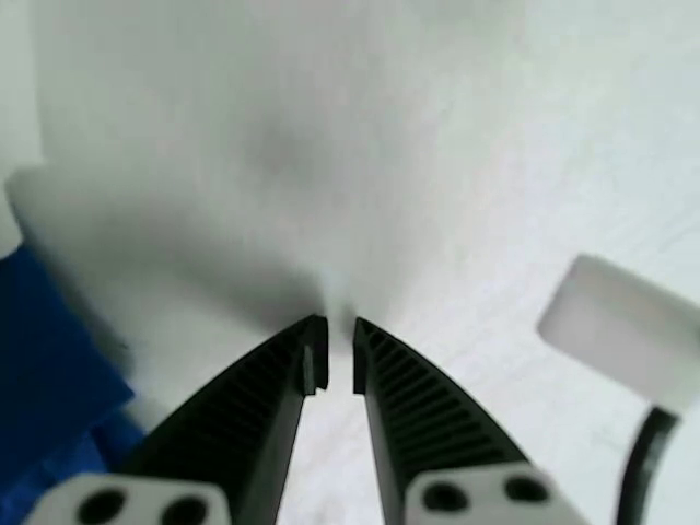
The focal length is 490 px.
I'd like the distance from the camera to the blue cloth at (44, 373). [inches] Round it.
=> 4 in
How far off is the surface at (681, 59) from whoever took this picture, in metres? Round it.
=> 0.12 m
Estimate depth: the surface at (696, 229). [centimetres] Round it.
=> 13 cm
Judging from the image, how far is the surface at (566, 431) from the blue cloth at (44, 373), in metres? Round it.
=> 0.14 m
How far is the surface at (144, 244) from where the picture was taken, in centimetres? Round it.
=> 12 cm
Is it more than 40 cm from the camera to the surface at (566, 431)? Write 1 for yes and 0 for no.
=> 0
